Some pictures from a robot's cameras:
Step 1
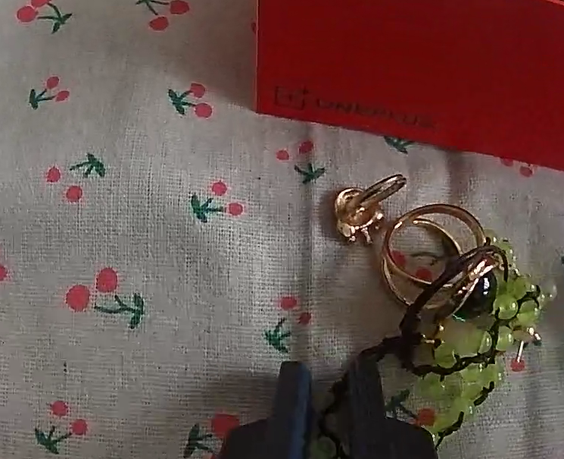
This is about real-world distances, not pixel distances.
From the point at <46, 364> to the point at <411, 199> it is 9.8 centimetres.
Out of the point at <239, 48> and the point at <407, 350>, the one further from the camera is the point at <239, 48>.
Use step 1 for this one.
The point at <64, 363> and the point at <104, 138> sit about 5.6 centimetres from each other.
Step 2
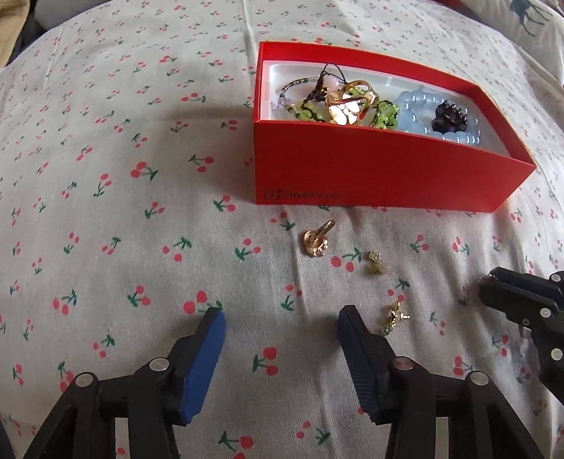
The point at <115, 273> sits 11.8 centimetres from the camera.
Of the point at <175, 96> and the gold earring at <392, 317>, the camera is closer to the gold earring at <392, 317>.
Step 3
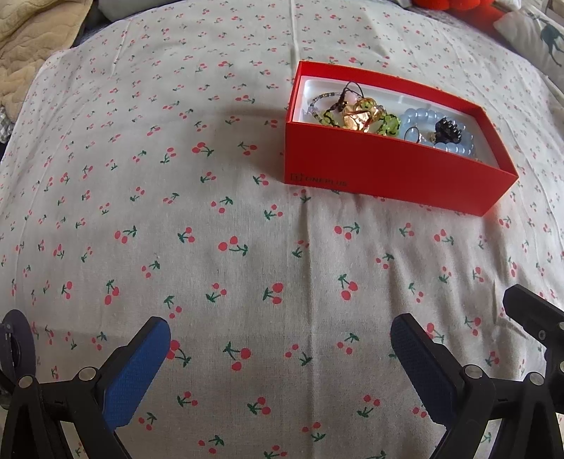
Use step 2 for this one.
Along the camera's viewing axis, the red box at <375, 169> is 12.3 centimetres out.
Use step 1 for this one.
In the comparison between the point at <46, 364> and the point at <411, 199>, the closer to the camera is the point at <46, 364>.
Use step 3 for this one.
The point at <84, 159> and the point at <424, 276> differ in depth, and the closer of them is the point at <424, 276>.
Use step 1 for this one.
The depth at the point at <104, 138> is 13.5 centimetres.
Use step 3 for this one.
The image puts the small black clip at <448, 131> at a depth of 16.0 centimetres.
